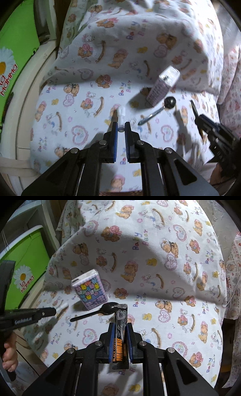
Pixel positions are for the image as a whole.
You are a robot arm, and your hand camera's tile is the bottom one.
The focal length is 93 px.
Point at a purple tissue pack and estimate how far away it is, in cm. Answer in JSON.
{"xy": [89, 291], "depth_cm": 16.6}
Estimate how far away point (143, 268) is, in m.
0.15
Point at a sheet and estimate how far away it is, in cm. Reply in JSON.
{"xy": [166, 260], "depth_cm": 12.7}
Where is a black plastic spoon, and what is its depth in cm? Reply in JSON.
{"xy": [96, 313], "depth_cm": 19.0}
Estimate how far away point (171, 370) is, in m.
0.04
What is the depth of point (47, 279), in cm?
22.4
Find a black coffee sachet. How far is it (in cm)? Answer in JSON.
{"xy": [120, 332], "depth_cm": 10.8}
